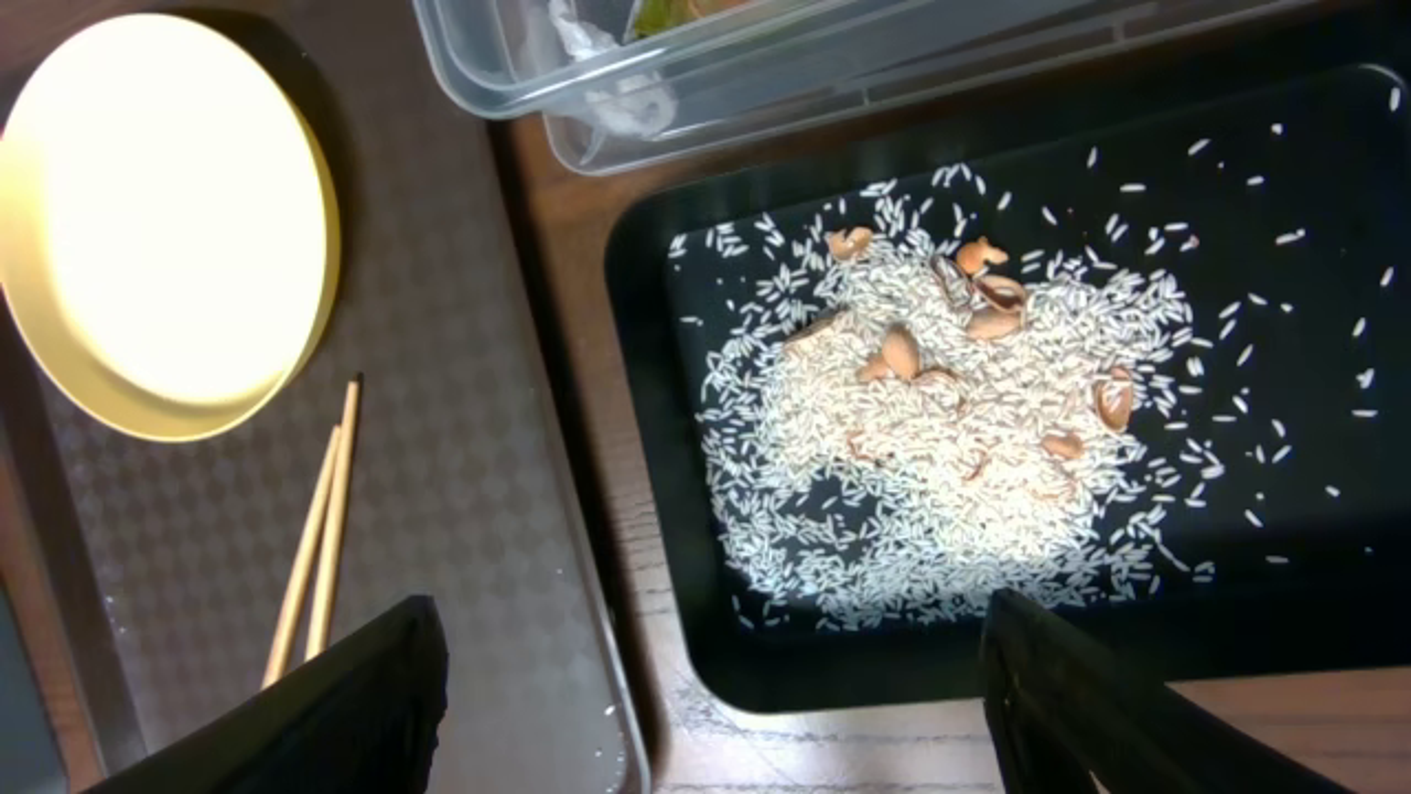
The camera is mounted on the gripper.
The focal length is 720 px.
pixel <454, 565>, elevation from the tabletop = 0.000 m
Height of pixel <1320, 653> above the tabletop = 0.024 m
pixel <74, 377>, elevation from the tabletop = 0.017 m
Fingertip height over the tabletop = 0.187 m
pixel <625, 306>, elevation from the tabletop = 0.020 m
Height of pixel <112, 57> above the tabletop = 0.016 m
